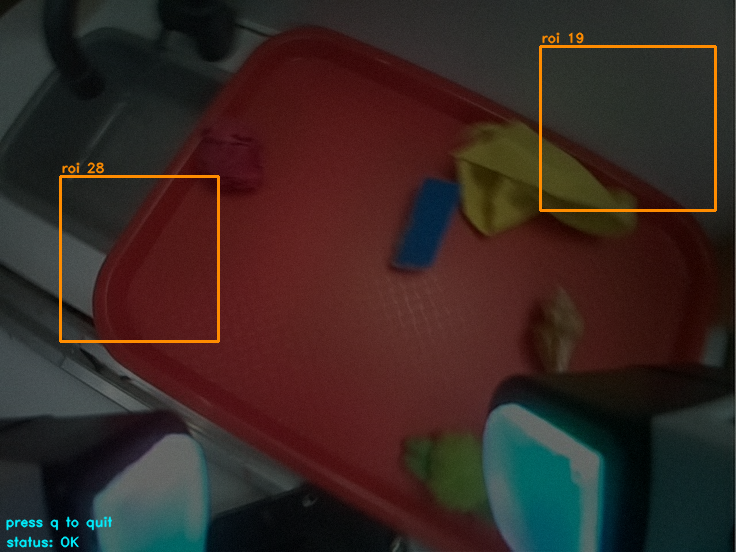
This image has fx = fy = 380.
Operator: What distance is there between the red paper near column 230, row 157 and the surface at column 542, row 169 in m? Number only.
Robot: 0.242
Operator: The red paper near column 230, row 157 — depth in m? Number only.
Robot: 0.287
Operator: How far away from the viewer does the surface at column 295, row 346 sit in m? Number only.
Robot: 0.277
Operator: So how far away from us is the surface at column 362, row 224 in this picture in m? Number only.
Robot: 0.298
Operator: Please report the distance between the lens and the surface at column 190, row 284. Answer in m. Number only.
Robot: 0.281
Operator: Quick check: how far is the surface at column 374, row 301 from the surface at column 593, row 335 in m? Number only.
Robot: 0.178
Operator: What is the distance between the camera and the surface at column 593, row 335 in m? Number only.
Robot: 0.292
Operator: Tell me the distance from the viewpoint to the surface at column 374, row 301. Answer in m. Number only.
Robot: 0.287
